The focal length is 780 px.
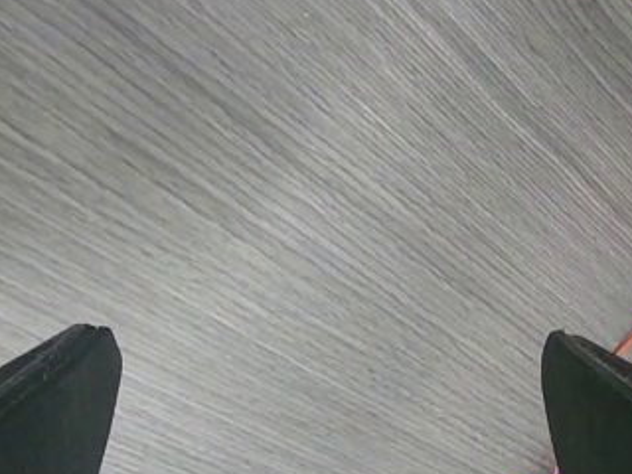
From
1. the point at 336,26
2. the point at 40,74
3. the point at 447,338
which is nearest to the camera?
the point at 40,74

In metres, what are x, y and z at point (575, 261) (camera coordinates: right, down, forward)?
(0.109, 0.010, 0.320)

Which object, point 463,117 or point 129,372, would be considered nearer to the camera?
point 129,372

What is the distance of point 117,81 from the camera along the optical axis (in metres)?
0.224

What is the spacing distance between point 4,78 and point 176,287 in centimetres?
8.0

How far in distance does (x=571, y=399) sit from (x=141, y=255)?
0.151 metres

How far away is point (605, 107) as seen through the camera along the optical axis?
30.3cm

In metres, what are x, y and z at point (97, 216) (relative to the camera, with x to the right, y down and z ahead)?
(-0.065, -0.006, 0.233)

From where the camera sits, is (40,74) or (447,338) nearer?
(40,74)

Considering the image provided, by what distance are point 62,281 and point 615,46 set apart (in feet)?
0.722

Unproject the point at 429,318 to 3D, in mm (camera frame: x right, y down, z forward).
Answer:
(44, 31, 296)

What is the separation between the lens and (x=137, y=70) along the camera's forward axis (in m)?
0.225

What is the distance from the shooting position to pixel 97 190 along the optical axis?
0.231 meters

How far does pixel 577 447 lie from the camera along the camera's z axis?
0.124 m

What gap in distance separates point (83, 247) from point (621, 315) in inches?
9.23

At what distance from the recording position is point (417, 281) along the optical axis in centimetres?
28.9

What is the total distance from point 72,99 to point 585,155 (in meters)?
0.196

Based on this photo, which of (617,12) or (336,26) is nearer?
(336,26)

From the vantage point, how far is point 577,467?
12.4 centimetres

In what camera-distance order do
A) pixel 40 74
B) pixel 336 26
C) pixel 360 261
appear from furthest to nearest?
pixel 360 261 > pixel 336 26 > pixel 40 74

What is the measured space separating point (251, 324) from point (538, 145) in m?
0.128

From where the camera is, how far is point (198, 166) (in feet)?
0.792

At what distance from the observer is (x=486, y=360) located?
12.41 inches
